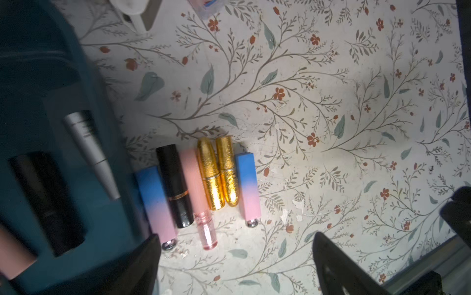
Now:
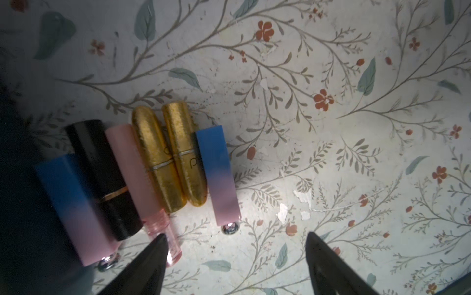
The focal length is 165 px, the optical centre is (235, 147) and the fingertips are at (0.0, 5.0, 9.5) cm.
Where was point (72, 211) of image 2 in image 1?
[156, 204]
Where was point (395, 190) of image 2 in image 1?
[357, 203]
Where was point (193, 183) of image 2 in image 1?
[231, 190]
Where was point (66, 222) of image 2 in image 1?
[150, 213]
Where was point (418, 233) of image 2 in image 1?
[372, 235]
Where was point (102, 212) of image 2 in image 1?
[172, 207]
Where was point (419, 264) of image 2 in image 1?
[374, 259]
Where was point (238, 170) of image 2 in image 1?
[257, 183]
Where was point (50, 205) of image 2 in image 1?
[141, 200]
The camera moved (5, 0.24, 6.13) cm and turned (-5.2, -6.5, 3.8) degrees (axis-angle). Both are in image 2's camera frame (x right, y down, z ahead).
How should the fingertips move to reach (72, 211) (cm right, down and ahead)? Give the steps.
Same point in image 1: (156, 204)
Lens distortion: small
With the camera's turn undone = (156, 204) rotated by (5.2, 6.5, -3.8) degrees = (183, 190)
Parallax in x = 183 - 72 = 111 px
Pixels from centre = 183 - 235 = -52 px
Depth = (focal length · move right - pixels from centre · move ahead) / parallax = (165 · 5 - (-52) · 6.13) / 111 = (825 - (-318.76)) / 111 = 1143.76 / 111 = 10.3 cm
Right of the camera ≈ -10.2 cm
Down from the camera ≈ 3.7 cm
From the fingertips = (right, down, depth) - fingertips = (-10.2, 3.7, 10.3) - (0.0, 5.0, 9.5) = (-10.2, -1.3, 0.8) cm
Would closing now pinch that exact spot? no
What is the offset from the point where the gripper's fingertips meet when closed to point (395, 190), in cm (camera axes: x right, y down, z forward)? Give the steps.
Same point in image 1: (357, 203)
Lens distortion: small
With the camera's turn undone = (357, 203) rotated by (5.2, 6.5, -3.8) degrees = (388, 182)
Parallax in y = 182 - 190 = -8 px, too small to triangulate
Depth ≈ 17.3 cm
Right of the camera ≈ 16.8 cm
Down from the camera ≈ 4.2 cm
From the fingertips = (right, down, depth) - fingertips = (16.8, 4.2, 17.3) - (0.0, 5.0, 9.5) = (16.8, -0.8, 7.8) cm
Would closing now pinch that exact spot? no
